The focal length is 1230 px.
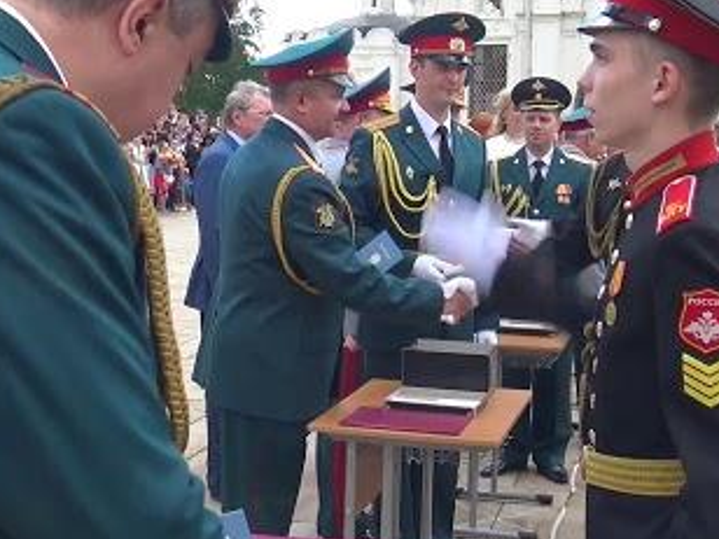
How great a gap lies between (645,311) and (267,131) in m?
2.24

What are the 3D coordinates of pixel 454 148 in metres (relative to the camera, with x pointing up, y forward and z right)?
(0.59, 5.91, 0.46)

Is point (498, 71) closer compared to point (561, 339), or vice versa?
point (561, 339)

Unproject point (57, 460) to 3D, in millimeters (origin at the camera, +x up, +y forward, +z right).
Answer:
(-201, 1310, -318)

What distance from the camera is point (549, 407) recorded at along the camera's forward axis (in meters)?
7.32

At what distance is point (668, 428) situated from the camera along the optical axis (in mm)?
2314

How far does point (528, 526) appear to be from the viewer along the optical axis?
20.7 feet

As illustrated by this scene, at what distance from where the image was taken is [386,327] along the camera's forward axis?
5298 millimetres

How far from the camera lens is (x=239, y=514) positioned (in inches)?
86.9

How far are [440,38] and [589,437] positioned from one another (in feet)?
11.7

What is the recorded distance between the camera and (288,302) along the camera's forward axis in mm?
4281

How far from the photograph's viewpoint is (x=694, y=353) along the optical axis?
7.29 feet

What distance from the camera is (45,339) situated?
4.26 ft

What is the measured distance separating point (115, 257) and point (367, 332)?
3.94 metres

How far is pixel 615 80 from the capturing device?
2589 mm

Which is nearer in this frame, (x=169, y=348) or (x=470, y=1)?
(x=169, y=348)

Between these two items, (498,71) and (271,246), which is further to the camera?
(498,71)

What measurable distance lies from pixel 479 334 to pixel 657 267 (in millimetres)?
3497

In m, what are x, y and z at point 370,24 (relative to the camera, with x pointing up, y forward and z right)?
(9.59, 47.67, 0.41)

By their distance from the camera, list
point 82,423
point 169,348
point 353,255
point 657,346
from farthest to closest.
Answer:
point 353,255
point 657,346
point 169,348
point 82,423

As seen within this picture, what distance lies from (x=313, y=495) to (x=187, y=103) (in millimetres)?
40438

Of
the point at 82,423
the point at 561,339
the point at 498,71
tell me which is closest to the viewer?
the point at 82,423

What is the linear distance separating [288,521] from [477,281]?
3.66ft
